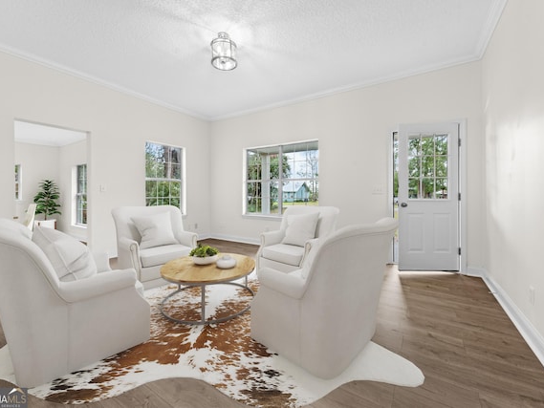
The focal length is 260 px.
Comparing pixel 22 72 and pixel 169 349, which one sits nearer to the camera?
pixel 169 349

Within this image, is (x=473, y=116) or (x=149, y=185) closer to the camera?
(x=473, y=116)

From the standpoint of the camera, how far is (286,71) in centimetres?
409

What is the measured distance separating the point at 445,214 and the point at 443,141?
1074 millimetres

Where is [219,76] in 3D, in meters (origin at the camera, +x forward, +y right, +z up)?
(4.28, -0.86, 2.07)

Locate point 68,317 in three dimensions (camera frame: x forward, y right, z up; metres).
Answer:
(1.58, -1.23, -0.69)

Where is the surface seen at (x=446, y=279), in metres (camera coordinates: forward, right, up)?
(3.52, 2.33, -1.01)

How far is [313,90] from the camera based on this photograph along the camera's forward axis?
4.81m

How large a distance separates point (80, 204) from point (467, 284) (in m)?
8.96

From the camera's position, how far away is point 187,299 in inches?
110

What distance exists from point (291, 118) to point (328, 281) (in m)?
4.46

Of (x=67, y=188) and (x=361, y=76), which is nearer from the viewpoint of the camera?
(x=361, y=76)

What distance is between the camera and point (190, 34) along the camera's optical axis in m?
3.14

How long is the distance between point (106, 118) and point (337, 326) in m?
4.91

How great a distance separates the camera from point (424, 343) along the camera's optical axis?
1996 millimetres

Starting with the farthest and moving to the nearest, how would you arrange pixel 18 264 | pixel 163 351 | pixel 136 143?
pixel 136 143
pixel 163 351
pixel 18 264

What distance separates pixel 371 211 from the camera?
14.5 feet

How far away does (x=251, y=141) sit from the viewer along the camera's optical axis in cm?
594

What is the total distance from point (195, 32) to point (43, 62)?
7.93 ft

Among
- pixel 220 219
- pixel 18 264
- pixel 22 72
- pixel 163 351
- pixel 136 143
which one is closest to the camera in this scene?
pixel 18 264

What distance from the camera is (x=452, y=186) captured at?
3.83 m

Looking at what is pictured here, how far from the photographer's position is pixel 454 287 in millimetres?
3216

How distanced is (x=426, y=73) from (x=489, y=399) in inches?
162
